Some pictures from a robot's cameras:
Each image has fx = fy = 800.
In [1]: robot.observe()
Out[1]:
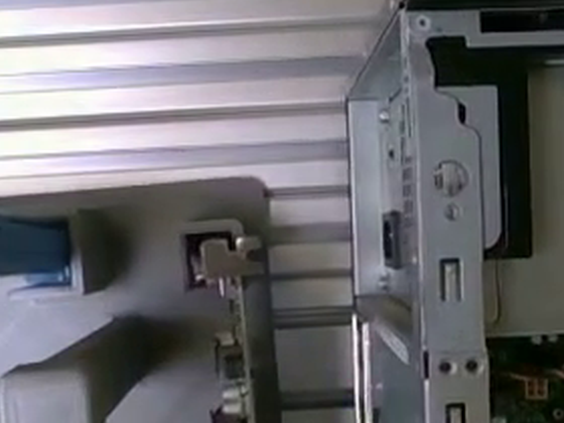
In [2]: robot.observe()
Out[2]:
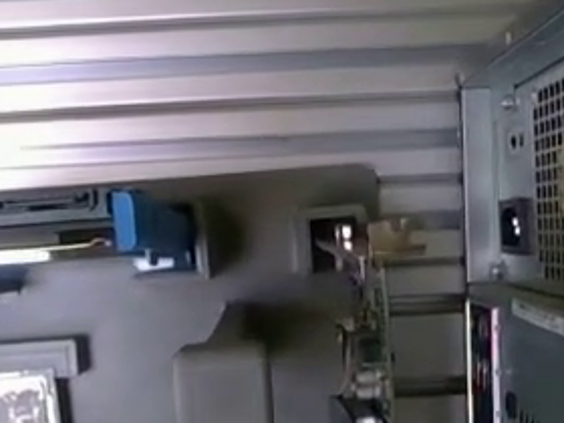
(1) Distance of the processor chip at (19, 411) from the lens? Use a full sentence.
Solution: Looking through the camera, the processor chip at (19, 411) is about 358 mm away.
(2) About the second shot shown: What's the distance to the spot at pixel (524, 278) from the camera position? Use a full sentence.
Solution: From the lens, the spot at pixel (524, 278) is about 332 mm away.
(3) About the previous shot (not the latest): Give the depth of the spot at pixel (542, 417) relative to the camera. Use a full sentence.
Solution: The estimated depth of the spot at pixel (542, 417) from the camera is 363 mm.
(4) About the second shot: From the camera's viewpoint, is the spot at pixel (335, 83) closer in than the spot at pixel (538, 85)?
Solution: no
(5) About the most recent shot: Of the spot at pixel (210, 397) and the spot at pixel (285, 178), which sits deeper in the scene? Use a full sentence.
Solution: Out of the spot at pixel (210, 397) and the spot at pixel (285, 178), the one further from the camera is the spot at pixel (285, 178).
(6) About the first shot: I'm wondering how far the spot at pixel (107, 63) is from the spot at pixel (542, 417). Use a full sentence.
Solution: Going straight from the spot at pixel (542, 417) to the spot at pixel (107, 63) covers 262 mm.
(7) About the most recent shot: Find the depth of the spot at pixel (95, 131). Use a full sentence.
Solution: The depth at the spot at pixel (95, 131) is 379 mm.
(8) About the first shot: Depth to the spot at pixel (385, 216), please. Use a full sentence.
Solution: The spot at pixel (385, 216) is at a depth of 341 mm.
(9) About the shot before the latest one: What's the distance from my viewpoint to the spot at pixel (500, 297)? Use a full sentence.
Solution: In camera coordinates, the spot at pixel (500, 297) has a depth of 222 mm.
